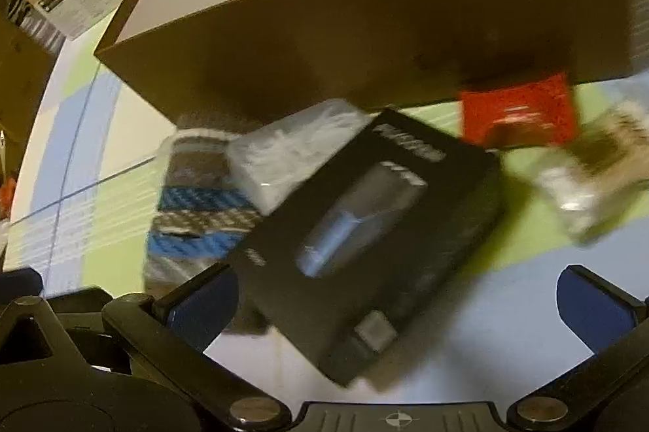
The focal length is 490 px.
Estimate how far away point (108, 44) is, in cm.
30.5
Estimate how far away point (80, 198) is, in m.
0.420
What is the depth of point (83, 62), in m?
0.569
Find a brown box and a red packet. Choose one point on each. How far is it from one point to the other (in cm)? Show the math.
Brown box: pixel (386, 25), depth: about 25.4 cm
Red packet: pixel (517, 110), depth: about 25.7 cm
Difference across the image: about 8.3 cm
Depth difference = 25.7 - 25.4 = 0.3 cm
Straight-line distance = sqrt(difference across the image^2 + depth difference^2) = sqrt(8.3^2 + 0.3^2) = 8.3 cm
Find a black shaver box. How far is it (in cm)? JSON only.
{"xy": [372, 229], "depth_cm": 21.9}
